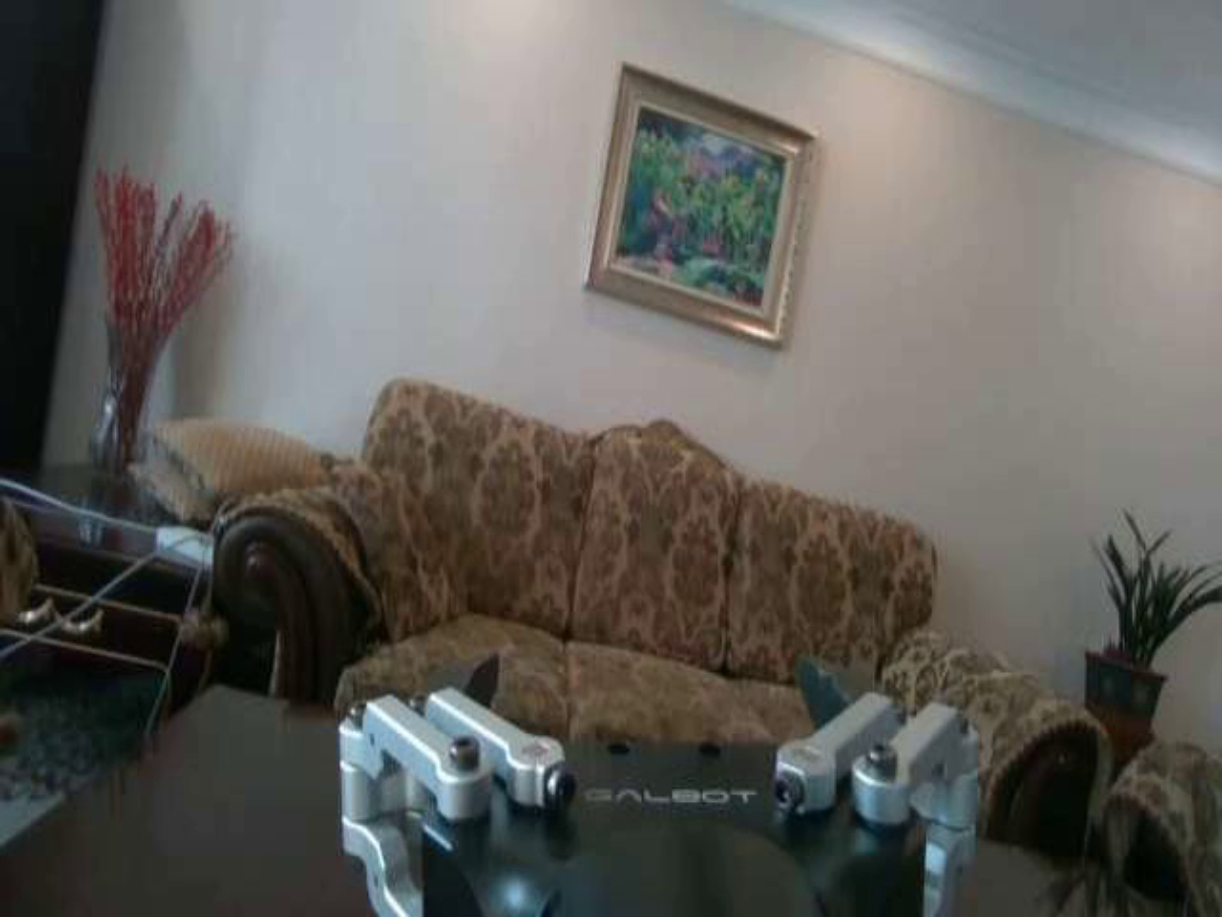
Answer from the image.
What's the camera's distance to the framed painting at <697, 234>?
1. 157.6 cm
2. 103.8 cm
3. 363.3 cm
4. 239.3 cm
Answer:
4. 239.3 cm
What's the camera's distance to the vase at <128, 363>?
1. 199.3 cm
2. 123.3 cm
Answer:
1. 199.3 cm
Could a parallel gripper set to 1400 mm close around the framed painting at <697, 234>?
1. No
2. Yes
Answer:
2. Yes
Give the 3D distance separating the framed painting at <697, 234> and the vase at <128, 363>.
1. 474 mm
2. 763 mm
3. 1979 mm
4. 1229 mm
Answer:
3. 1979 mm
